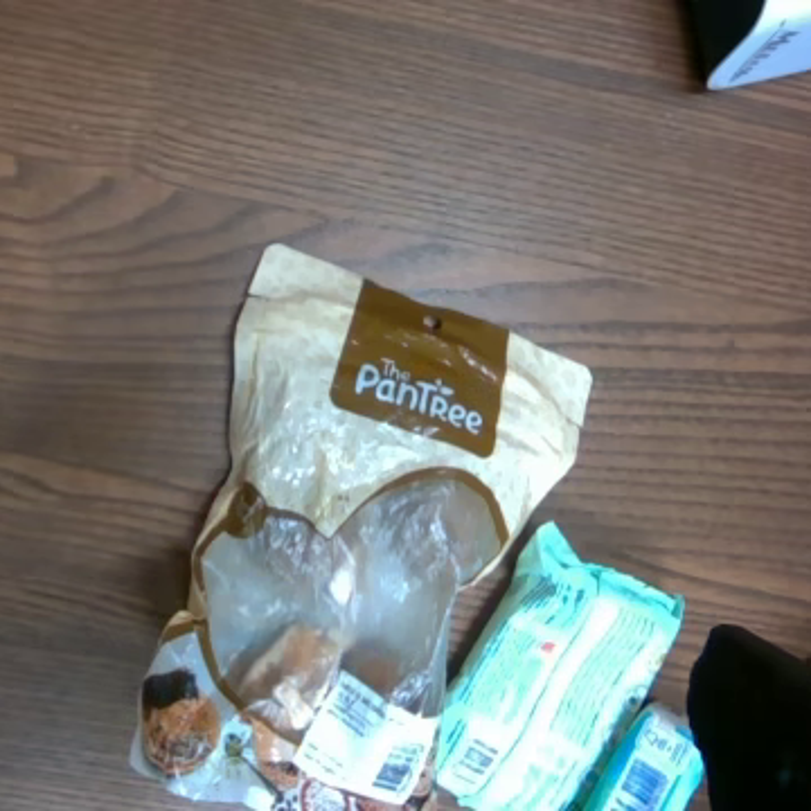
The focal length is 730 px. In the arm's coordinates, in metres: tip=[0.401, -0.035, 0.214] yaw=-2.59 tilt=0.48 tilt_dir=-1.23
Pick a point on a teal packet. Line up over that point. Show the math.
Teal packet: at (564, 661)
Where the gripper would land: (250, 498)
Gap right in the picture ~ 0.130 m
Gap up in the picture ~ -0.069 m
Picture right, in the arm's axes = (cos(yaw), sin(yaw)) = (cos(-2.59), sin(-2.59)) = (-0.852, -0.524)
Picture up, in the arm's axes = (-sin(yaw), cos(yaw)) = (0.524, -0.852)
Move = gap right * picture right + gap up * picture up = 0.130 * (-0.852, -0.524) + (-0.069) * (0.524, -0.852) = (-0.147, -0.009) m
Target = tip + move = (0.401, -0.035) + (-0.147, -0.009) = (0.254, -0.044) m
Length of the move = sqrt((-0.147)**2 + (-0.009)**2) = 0.147 m
Already lined up (within 0.02 m)? 0.147 >= 0.02, so no
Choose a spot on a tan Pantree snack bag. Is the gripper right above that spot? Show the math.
Tan Pantree snack bag: at (408, 413)
Where the gripper would land: (250, 498)
Gap right in the picture ~ 0.061 m
Gap up in the picture ~ 0.033 m
Picture right, in the arm's axes = (cos(yaw), sin(yaw)) = (cos(-2.59), sin(-2.59)) = (-0.852, -0.524)
Picture up, in the arm's axes = (-sin(yaw), cos(yaw)) = (0.524, -0.852)
Move = gap right * picture right + gap up * picture up = 0.061 * (-0.852, -0.524) + 0.033 * (0.524, -0.852) = (-0.035, -0.060) m
Target = tip + move = (0.401, -0.035) + (-0.035, -0.060) = (0.366, -0.095) m
Length of the move = sqrt((-0.035)**2 + (-0.060)**2) = 0.069 m
Lined up (within 0.02 m)? 0.069 >= 0.02, so no
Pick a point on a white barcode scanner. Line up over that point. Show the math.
White barcode scanner: at (764, 37)
Where the gripper would land: (250, 498)
Gap right in the picture ~ 0.201 m
Gap up in the picture ~ 0.183 m
Picture right, in the arm's axes = (cos(yaw), sin(yaw)) = (cos(-2.59), sin(-2.59)) = (-0.852, -0.524)
Picture up, in the arm's axes = (-sin(yaw), cos(yaw)) = (0.524, -0.852)
Move = gap right * picture right + gap up * picture up = 0.201 * (-0.852, -0.524) + 0.183 * (0.524, -0.852) = (-0.075, -0.261) m
Target = tip + move = (0.401, -0.035) + (-0.075, -0.261) = (0.326, -0.296) m
Length of the move = sqrt((-0.075)**2 + (-0.261)**2) = 0.272 m
Already lined up (within 0.02 m)? 0.272 >= 0.02, so no
